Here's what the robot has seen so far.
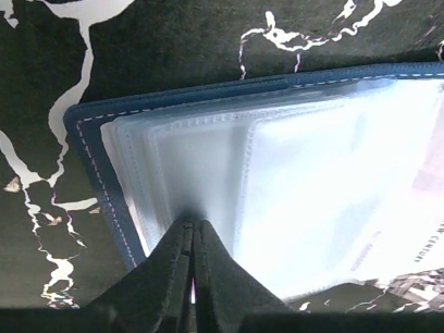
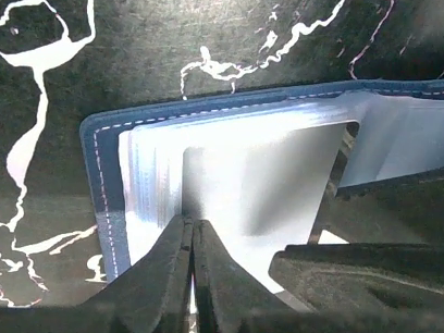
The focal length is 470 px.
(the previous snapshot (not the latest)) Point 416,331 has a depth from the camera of 3.3 centimeters.
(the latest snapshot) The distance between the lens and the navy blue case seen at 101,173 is 13.6 centimeters.
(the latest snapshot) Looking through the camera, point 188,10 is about 11.0 centimeters away.
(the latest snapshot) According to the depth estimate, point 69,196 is 14.2 centimeters from the camera.
